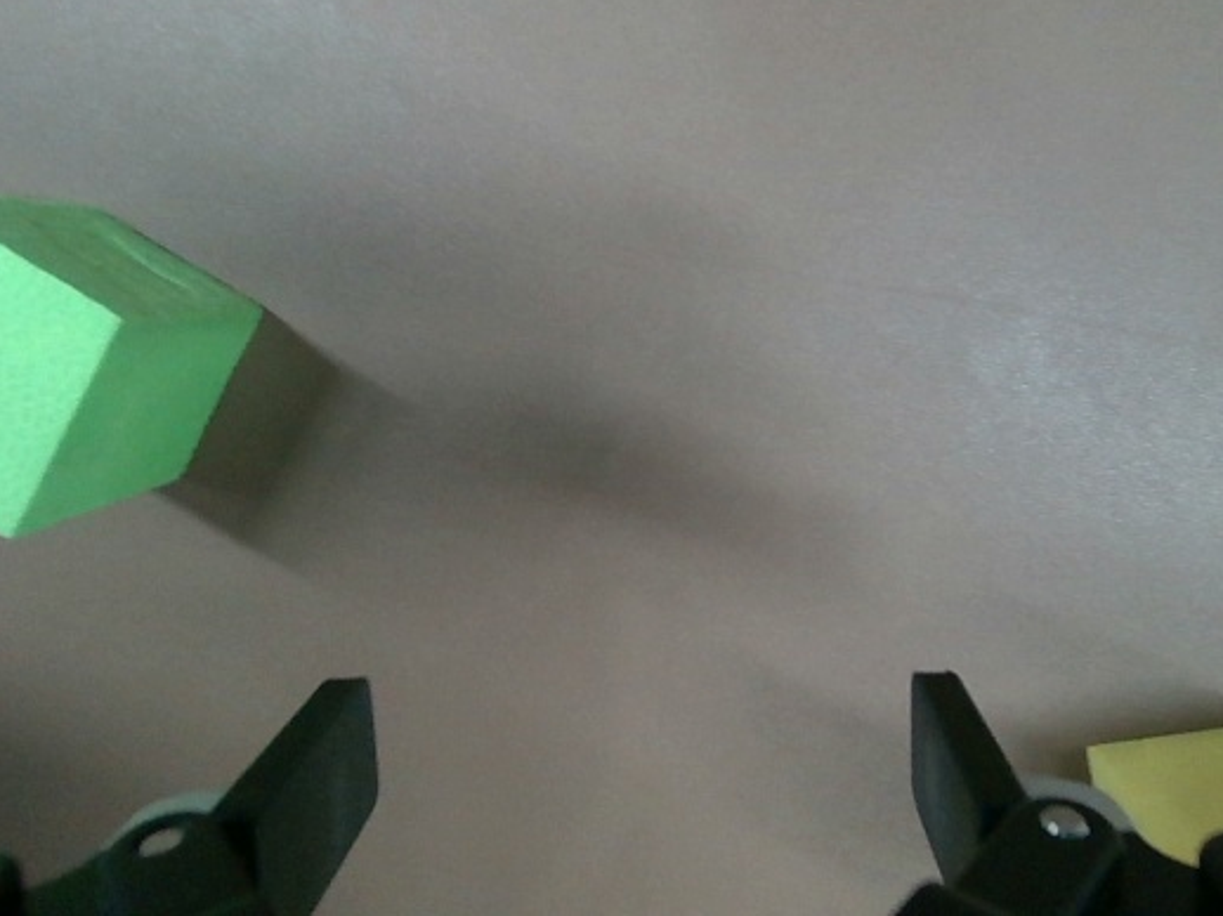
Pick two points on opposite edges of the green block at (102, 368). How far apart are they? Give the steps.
Physical span ≈ 8.2 cm
Edge pixels: (102, 213), (102, 506)
Span in the image = 506 − 213 = 293 px
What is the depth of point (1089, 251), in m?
0.247
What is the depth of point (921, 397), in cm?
25.3
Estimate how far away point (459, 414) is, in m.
0.262
